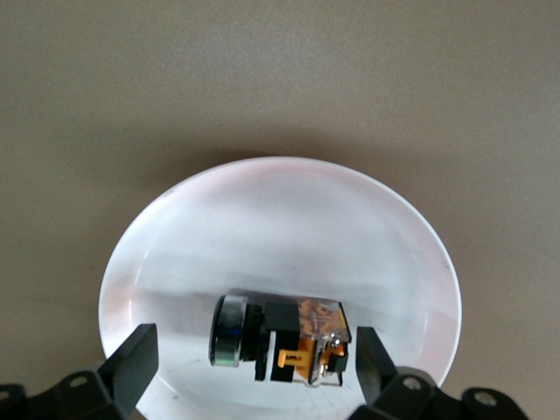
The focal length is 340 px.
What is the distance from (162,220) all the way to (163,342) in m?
0.08

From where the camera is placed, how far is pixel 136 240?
0.16 m

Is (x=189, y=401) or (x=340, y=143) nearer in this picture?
(x=340, y=143)

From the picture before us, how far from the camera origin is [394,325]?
0.628ft

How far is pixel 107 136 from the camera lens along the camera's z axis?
0.537 feet

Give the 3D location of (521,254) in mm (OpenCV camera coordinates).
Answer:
(131, 23, 183)

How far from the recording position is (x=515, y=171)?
6.71 inches

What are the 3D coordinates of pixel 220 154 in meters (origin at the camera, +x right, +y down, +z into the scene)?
(-0.030, -0.028, 0.167)

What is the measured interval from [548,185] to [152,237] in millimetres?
204

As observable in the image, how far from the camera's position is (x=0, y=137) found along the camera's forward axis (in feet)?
0.54

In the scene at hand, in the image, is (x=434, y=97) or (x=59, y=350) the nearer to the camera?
(x=434, y=97)

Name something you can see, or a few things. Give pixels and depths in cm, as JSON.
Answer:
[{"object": "pink plate", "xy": [280, 219], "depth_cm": 17.4}, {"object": "orange switch", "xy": [280, 339], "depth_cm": 15.8}]

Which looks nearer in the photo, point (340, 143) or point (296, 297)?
point (340, 143)

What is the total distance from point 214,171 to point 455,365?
0.18 meters

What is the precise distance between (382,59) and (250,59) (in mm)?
61

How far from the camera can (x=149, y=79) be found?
15.7 cm

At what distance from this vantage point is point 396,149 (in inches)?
6.57

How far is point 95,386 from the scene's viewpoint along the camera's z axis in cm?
10.5
